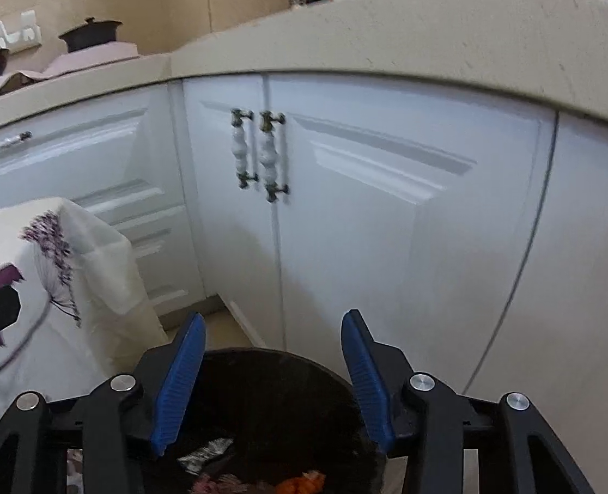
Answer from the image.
Operator: What depth does the camera see the surface at (266,408) at? Give it in cm.
Robot: It's roughly 39.0 cm from the lens.
Operator: What's the distance between the surface at (129,464) and the surface at (211,89)? Give it in cm.
Robot: Roughly 60.1 cm in a straight line.
Operator: What depth does the camera see the surface at (129,464) at? Give it in cm.
Robot: Maybe 5.0 cm.
Operator: For this image, is the camera closer to the surface at (240,207) or not, when compared with the surface at (529,340)? Write 1 for yes and 0 for no.
Robot: 0
Operator: Give me the range from the camera to the surface at (433,35). Give it in cm.
Robot: About 16.4 cm.
Operator: I'm wondering how far the surface at (266,408) is from the surface at (544,239). Give it in cm.
Robot: That's roughly 35.9 cm.
Operator: Of the surface at (211,89) and the surface at (544,239), which sits deeper in the scene?
Robot: That's the surface at (211,89).
